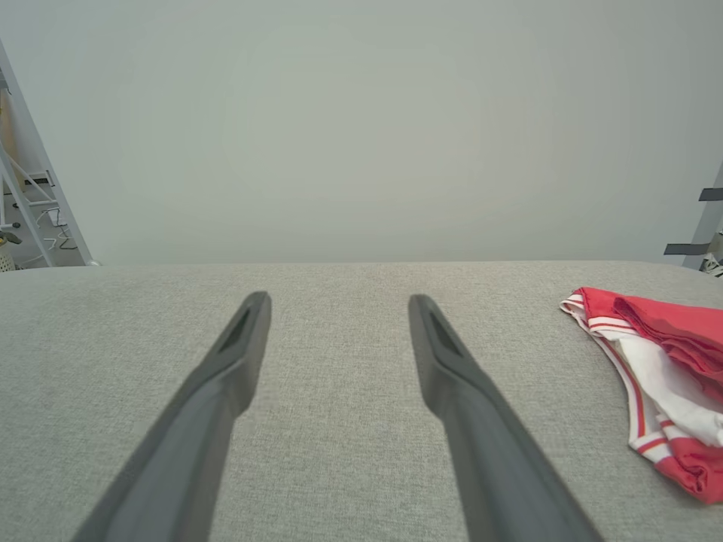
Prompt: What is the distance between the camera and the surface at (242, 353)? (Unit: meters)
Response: 0.087

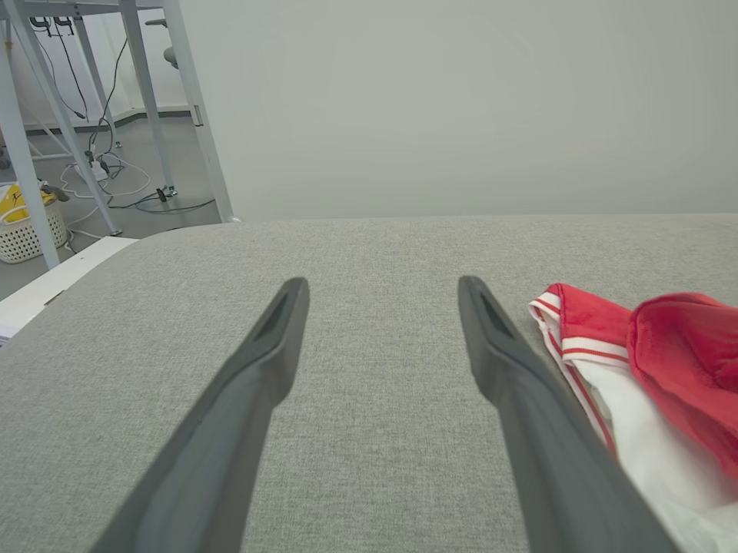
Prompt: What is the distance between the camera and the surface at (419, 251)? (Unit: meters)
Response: 0.368

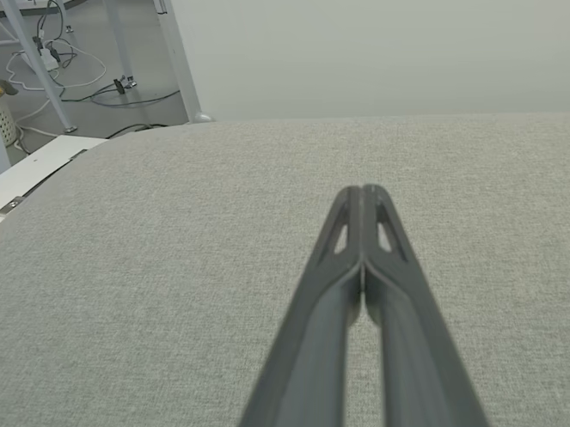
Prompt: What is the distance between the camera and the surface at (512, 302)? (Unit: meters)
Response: 0.234

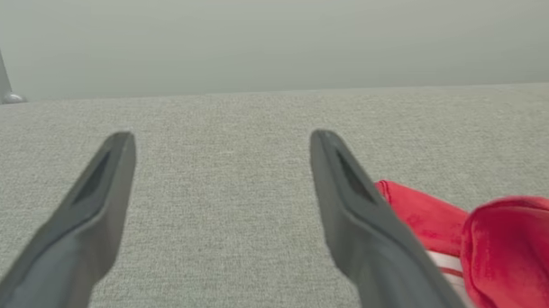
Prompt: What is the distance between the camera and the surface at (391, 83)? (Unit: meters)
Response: 0.717

